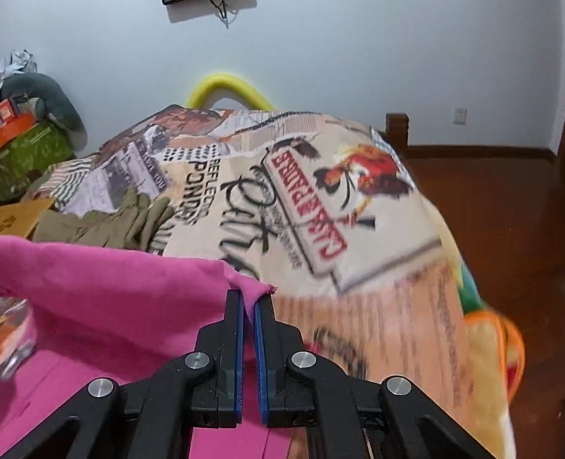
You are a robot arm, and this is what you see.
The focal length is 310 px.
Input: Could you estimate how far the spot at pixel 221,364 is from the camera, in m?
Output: 0.08 m
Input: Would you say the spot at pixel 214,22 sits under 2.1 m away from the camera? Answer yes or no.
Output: yes
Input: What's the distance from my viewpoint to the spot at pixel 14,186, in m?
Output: 1.16 m
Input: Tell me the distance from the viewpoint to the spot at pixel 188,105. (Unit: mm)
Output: 1392 mm
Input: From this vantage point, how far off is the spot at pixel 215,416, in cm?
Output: 6 cm
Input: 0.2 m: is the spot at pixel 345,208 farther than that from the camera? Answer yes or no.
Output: yes
